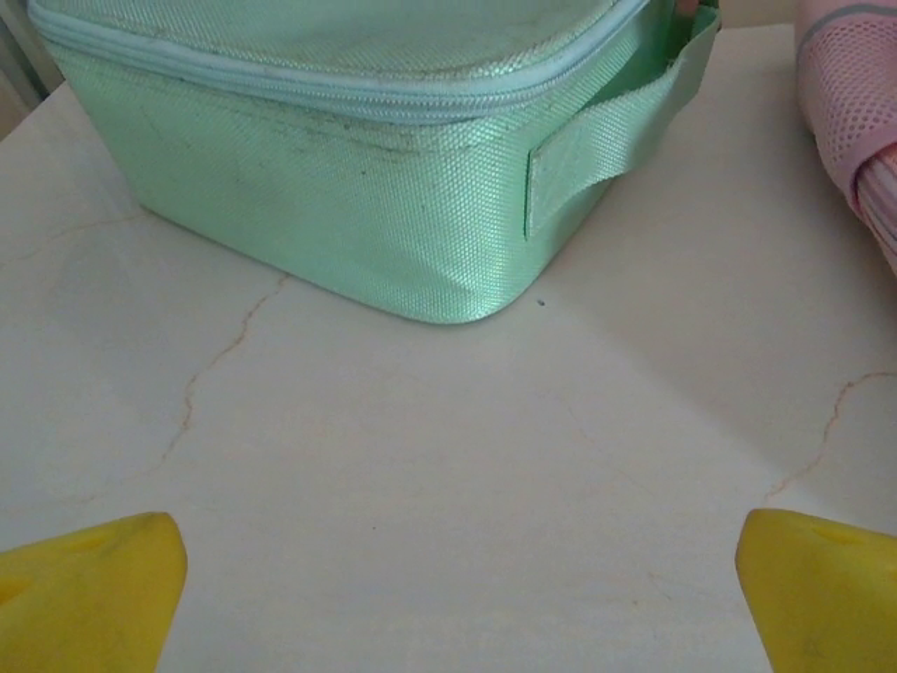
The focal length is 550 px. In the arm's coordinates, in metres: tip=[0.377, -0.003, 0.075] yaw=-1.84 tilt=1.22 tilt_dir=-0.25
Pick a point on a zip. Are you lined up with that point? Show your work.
Zip: pixel (397, 101)
Where the gripper would land if lowered vertically: (473, 639)
Offset right in the image: about -0.014 m
Offset up in the image: about 0.106 m
Image right, in the arm's axes = (cos(yaw), sin(yaw)) = (cos(-1.84), sin(-1.84)) = (-0.266, -0.964)
Image up, in the arm's axes = (-sin(yaw), cos(yaw)) = (0.964, -0.266)
Move = offset right * image right + offset up * image up = -0.014 * (-0.266, -0.964) + 0.106 * (0.964, -0.266) = (0.106, -0.015) m
New position = tip + move = (0.377, -0.003) + (0.106, -0.015) = (0.483, -0.018) m
Length of the move = sqrt(0.106^2 + (-0.015)^2) = 0.107 m
Lined up (within 0.02 m)? 0.107 >= 0.02, so no
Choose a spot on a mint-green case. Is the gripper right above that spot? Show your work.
Mint-green case: pixel (407, 153)
Where the gripper would land if lowered vertically: (473, 639)
Offset right in the image: about -0.013 m
Offset up in the image: about 0.104 m
Image right, in the arm's axes = (cos(yaw), sin(yaw)) = (cos(-1.84), sin(-1.84)) = (-0.266, -0.964)
Image up, in the arm's axes = (-sin(yaw), cos(yaw)) = (0.964, -0.266)
Move = offset right * image right + offset up * image up = -0.013 * (-0.266, -0.964) + 0.104 * (0.964, -0.266) = (0.104, -0.015) m
New position = tip + move = (0.377, -0.003) + (0.104, -0.015) = (0.481, -0.018) m
Length of the move = sqrt(0.104^2 + (-0.015)^2) = 0.105 m
Lined up (within 0.02 m)? 0.105 >= 0.02, so no
